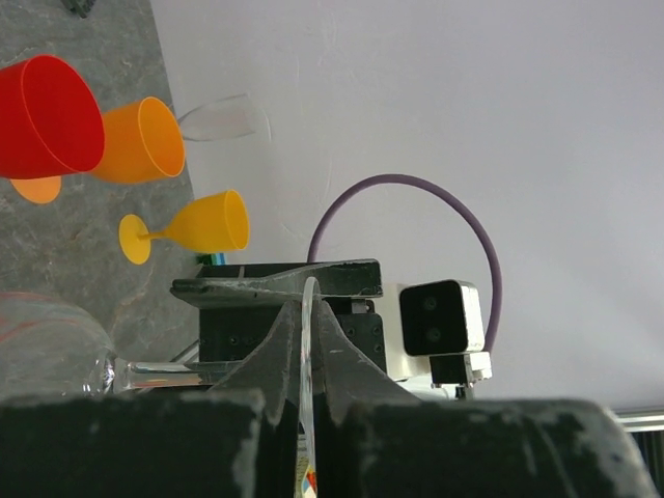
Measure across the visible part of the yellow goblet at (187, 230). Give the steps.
Actual size: about 18.8 cm
Opposite edges: (122, 247), (248, 216)
Apparent size = sqrt((248 - 122)^2 + (247 - 216)^2) = 130 px
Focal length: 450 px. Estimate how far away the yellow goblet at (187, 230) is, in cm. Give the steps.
Depth = focal length * actual size / apparent size = 450 * 18.8 / 130 = 65.1 cm
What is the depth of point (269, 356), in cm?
9.4
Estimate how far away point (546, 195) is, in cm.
79.8
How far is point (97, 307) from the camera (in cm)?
56.1
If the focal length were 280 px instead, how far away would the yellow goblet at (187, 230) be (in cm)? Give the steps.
Depth = focal length * actual size / apparent size = 280 * 18.8 / 130 = 40.5 cm
